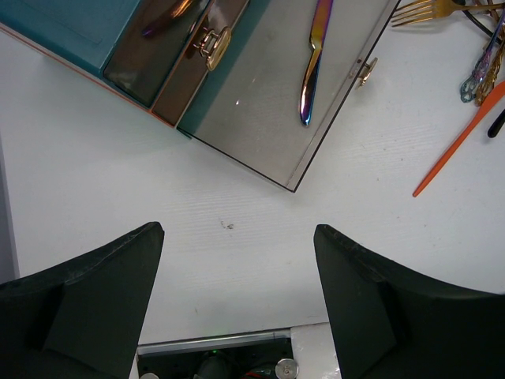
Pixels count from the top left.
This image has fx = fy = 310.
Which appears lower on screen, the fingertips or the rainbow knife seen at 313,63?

the fingertips

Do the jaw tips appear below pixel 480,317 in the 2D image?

no

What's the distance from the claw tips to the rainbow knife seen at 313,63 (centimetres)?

30.8 cm

